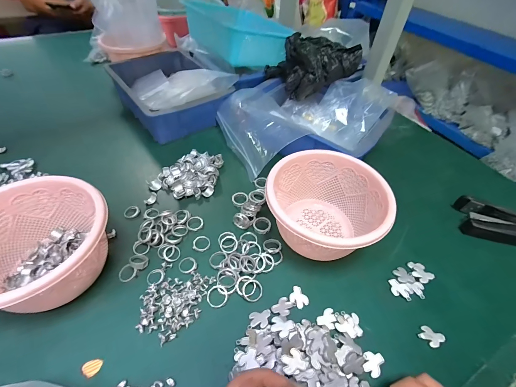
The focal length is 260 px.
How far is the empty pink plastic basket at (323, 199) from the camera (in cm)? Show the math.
Edges: (266, 203), (396, 203)
Physical span: about 17.0 cm
Apparent span = 396 - 266 = 130 px
Depth = focal length * physical span / apparent span = 260 * 17.0 / 130 = 34.0 cm
